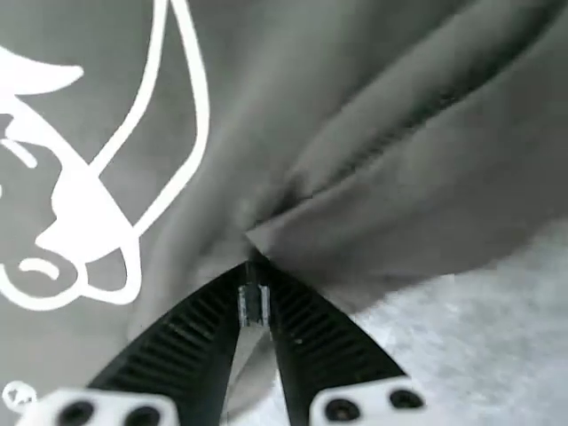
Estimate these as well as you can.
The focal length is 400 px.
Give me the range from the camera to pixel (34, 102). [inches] 4.4 inches
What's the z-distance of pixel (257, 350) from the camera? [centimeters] 14.5 centimeters
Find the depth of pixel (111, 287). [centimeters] 14.5 centimeters
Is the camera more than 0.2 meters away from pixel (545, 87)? no
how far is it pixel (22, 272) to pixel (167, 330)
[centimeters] 8.0 centimeters
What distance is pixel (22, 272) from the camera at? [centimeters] 14.3 centimeters
